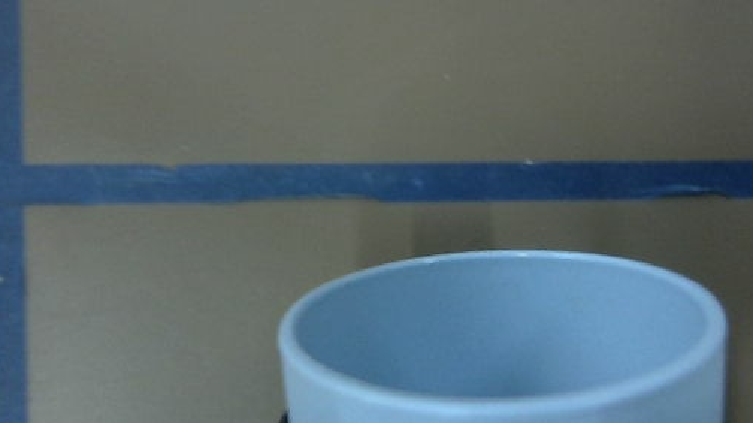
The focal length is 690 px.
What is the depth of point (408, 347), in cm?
16.3
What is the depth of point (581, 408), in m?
0.105
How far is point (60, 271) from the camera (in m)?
0.170
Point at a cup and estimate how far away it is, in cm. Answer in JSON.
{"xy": [504, 372], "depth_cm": 16.4}
